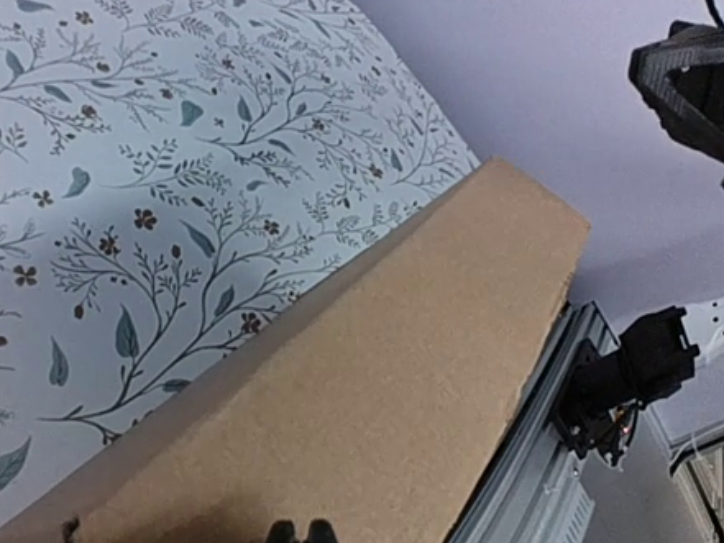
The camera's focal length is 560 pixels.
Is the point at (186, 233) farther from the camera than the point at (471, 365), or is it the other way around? The point at (186, 233), by depth.
